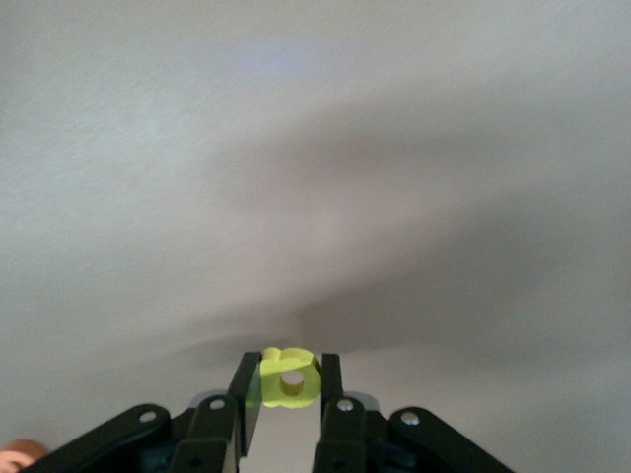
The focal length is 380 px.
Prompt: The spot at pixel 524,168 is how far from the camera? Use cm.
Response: Seen from the camera, the spot at pixel 524,168 lies at a depth of 17.5 cm.

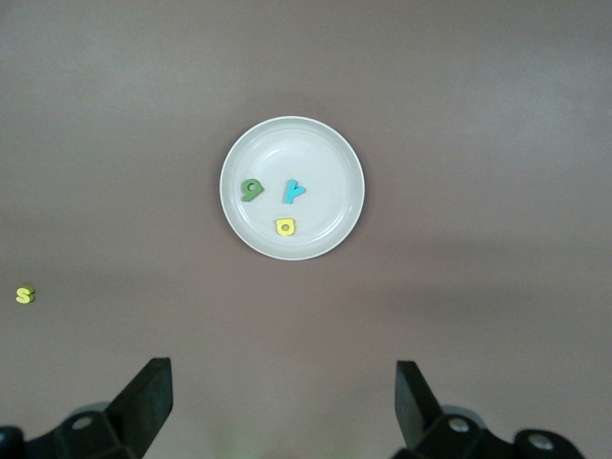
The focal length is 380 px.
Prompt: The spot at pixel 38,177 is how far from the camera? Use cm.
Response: Seen from the camera, the spot at pixel 38,177 lies at a depth of 54.3 cm.

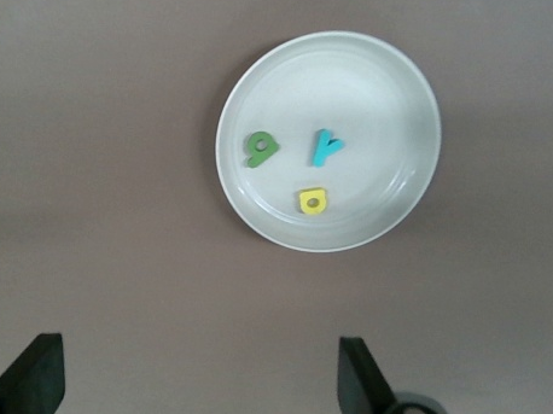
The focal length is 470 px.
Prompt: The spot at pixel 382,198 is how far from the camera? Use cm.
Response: Seen from the camera, the spot at pixel 382,198 lies at a depth of 45.1 cm.

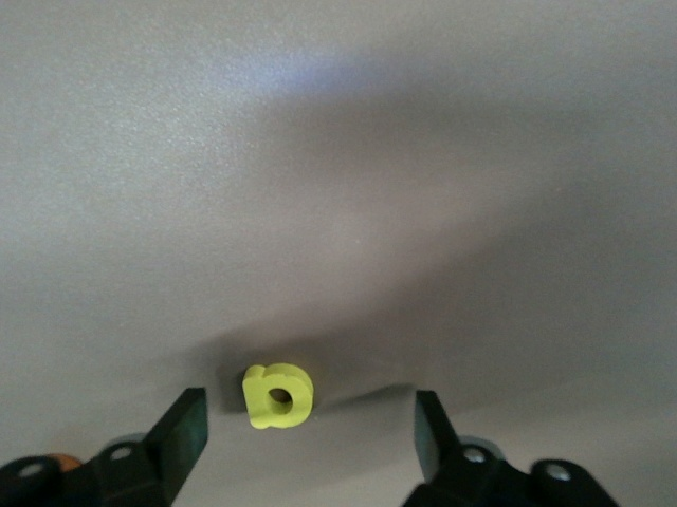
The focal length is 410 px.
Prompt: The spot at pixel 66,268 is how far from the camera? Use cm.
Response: Seen from the camera, the spot at pixel 66,268 lies at a depth of 14.5 cm.

